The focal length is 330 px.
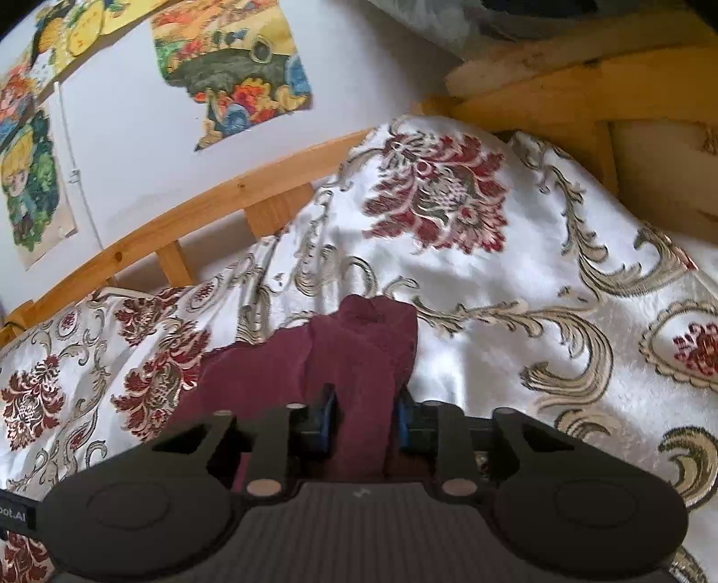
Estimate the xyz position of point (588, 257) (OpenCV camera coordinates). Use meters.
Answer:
(0.158, -0.038, 0.194)

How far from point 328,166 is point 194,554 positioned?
1.767 ft

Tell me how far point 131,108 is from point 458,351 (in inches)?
28.84

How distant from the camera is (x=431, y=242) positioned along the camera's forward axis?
10.99 inches

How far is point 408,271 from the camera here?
0.27 m

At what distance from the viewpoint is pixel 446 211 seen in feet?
0.95

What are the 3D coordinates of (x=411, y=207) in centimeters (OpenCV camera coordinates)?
(4.5, -9.8, 30.2)

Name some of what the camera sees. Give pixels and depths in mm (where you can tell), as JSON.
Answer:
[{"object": "maroon garment", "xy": [359, 341]}, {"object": "bed rail", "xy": [179, 220], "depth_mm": 501}]

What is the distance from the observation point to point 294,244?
40.0 centimetres

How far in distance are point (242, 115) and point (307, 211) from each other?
27.8 centimetres

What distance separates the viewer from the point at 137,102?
453 mm

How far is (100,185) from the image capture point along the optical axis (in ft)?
1.65

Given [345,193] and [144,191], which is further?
[144,191]

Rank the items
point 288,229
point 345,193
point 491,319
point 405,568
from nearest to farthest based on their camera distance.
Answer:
point 405,568
point 491,319
point 345,193
point 288,229

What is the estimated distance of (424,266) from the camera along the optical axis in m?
0.27

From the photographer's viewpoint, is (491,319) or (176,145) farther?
(176,145)

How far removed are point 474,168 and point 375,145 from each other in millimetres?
137

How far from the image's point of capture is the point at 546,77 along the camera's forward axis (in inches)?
8.78
